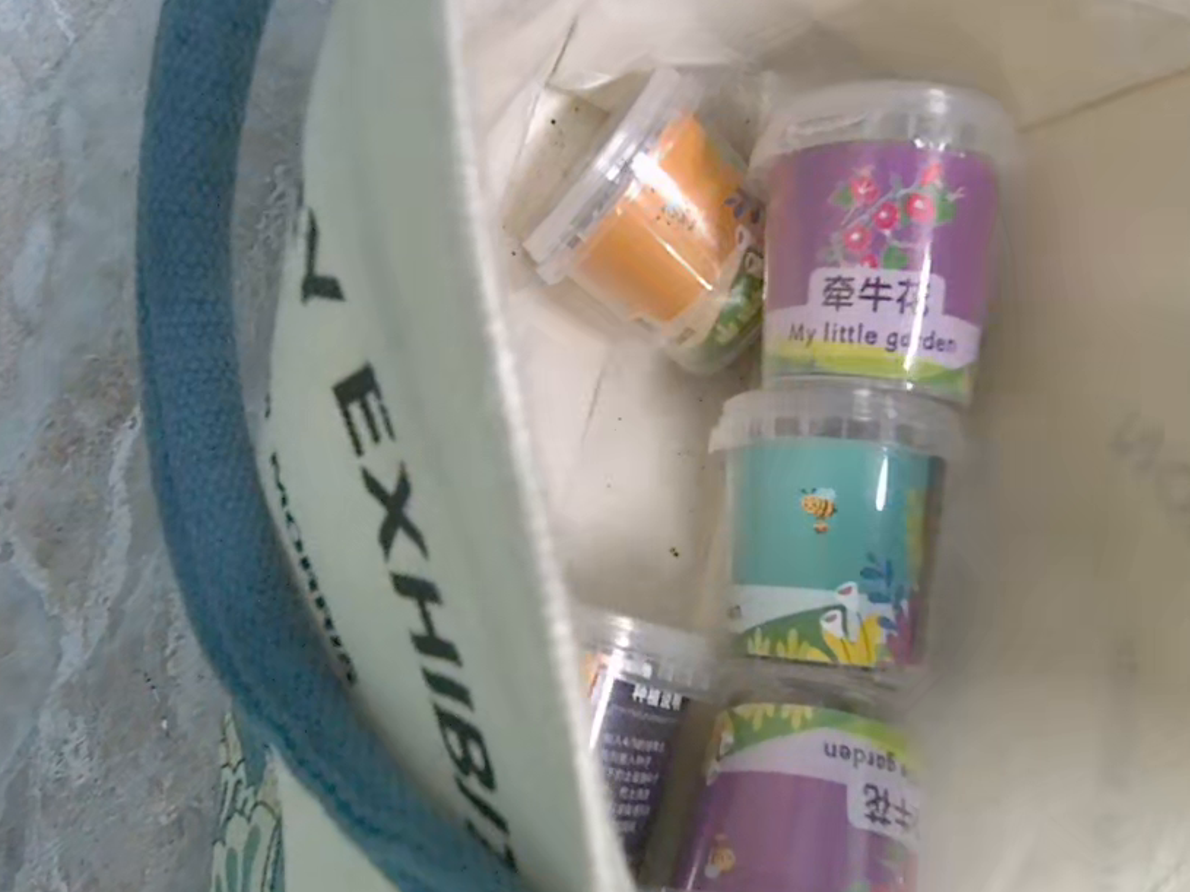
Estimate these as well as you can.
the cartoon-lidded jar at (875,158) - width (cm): 5.7
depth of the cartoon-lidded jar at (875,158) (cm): 24.8
